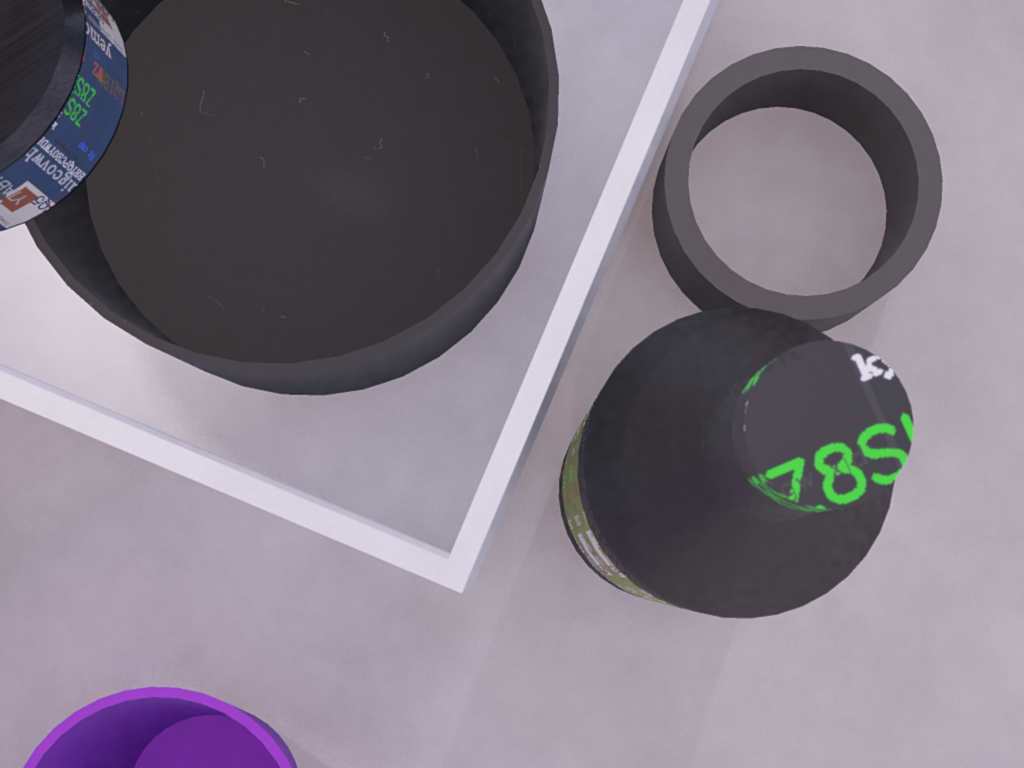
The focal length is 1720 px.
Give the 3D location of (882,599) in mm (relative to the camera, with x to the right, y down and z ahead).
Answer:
(129, 75, 601)

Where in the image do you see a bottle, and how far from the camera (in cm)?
[735,464], 32.9 cm

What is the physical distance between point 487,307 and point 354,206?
62mm

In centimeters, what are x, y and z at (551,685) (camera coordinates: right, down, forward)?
(1.4, 10.5, 59.7)

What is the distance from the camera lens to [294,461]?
23.69 inches

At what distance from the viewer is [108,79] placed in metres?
0.485

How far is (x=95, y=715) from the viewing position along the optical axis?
505 millimetres

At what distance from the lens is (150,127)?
23.99 inches

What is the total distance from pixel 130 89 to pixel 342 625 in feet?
0.668

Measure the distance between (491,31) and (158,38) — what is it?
0.119 m

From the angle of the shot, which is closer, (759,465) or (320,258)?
(759,465)

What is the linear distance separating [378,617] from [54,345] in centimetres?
14.9

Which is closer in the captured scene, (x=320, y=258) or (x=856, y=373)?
(x=856, y=373)

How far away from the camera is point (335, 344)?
60.2cm

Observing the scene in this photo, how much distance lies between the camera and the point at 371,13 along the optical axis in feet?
2.015

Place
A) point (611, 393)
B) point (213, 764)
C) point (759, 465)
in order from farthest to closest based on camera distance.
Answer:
point (213, 764) > point (611, 393) > point (759, 465)

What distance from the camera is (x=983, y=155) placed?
0.617 m

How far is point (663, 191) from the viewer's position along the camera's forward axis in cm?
57.1
